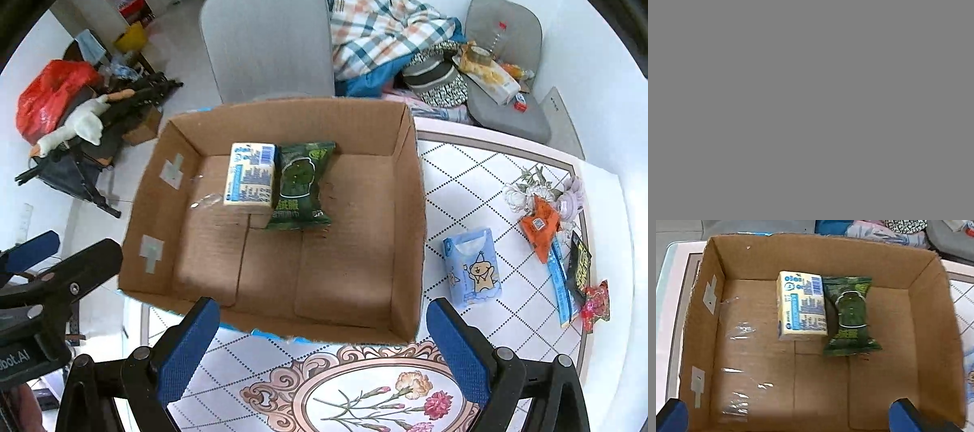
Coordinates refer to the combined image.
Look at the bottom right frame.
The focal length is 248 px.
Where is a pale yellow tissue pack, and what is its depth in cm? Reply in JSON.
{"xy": [802, 306], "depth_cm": 31.8}
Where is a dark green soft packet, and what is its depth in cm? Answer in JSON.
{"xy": [849, 316], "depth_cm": 31.5}
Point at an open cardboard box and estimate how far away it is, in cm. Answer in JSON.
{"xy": [939, 336], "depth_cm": 29.1}
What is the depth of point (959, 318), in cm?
37.7
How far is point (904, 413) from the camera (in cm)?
8.9
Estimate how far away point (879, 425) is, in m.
0.31
